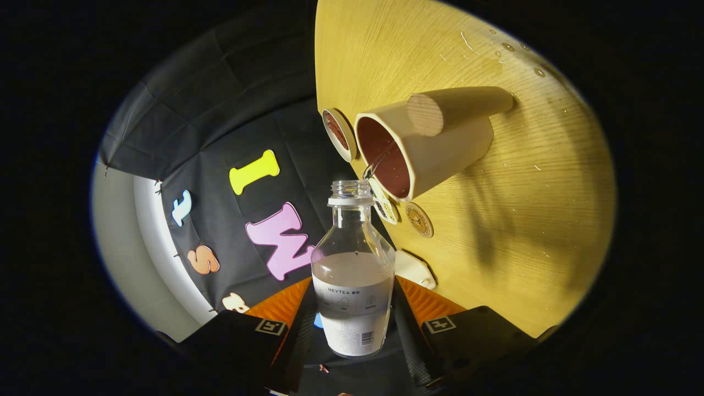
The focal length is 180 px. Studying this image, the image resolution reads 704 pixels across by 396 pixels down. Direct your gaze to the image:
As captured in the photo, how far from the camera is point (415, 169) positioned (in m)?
0.10

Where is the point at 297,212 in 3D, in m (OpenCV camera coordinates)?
(-0.266, 0.035, 0.774)

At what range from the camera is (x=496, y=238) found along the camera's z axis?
0.17 metres

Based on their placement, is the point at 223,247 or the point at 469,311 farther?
the point at 223,247

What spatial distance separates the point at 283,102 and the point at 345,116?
636mm

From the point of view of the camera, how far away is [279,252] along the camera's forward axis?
0.75 metres

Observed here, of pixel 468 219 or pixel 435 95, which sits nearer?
pixel 435 95

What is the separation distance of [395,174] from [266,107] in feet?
3.40

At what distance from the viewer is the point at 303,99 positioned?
2.797 ft

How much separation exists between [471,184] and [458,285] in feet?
0.96

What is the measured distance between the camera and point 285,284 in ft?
2.43

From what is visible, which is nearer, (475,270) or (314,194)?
(475,270)

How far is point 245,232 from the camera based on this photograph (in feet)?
2.48

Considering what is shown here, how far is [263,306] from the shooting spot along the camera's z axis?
3.40 inches

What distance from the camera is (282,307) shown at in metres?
0.09

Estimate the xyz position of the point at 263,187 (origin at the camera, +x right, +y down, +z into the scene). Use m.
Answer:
(-0.453, -0.096, 0.782)

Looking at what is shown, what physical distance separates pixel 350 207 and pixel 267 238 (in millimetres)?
785

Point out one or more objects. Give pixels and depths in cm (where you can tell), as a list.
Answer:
- wooden tabletop (522,220)
- cup (423,146): 9.1 cm
- bottle (353,275): 10.2 cm
